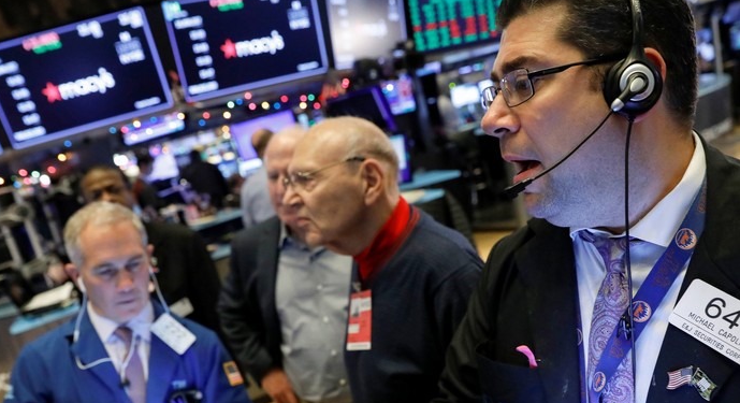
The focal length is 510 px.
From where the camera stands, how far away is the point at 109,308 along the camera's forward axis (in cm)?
173

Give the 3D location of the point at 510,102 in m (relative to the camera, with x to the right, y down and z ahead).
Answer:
(0.25, -0.18, 0.93)

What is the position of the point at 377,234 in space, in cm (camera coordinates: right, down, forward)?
(2, 11, 164)

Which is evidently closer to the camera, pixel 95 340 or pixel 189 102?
pixel 95 340

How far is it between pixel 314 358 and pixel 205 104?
2.33 meters

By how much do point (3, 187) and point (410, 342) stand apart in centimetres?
335

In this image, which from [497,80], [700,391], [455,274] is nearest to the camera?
[700,391]

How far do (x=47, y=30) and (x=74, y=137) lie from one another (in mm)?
655

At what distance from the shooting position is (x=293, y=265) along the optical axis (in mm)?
2105

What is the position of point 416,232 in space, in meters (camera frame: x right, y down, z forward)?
(0.14, 0.10, 1.61)

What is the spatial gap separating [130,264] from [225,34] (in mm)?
2304

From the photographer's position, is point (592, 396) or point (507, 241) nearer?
point (592, 396)

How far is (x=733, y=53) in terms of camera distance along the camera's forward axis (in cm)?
1095

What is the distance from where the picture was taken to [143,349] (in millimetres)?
1761

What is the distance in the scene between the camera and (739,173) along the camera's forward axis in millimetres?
850

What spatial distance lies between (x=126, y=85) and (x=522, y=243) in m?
3.09

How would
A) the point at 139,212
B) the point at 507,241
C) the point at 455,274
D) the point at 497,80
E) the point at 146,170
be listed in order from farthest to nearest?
the point at 146,170 > the point at 139,212 > the point at 455,274 > the point at 507,241 > the point at 497,80

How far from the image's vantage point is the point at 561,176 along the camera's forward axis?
2.91 feet

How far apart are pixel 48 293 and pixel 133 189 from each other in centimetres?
249

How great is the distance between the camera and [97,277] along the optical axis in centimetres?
172

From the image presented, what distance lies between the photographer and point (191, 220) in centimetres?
515

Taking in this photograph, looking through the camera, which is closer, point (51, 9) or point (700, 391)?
point (700, 391)

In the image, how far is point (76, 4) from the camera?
316 cm
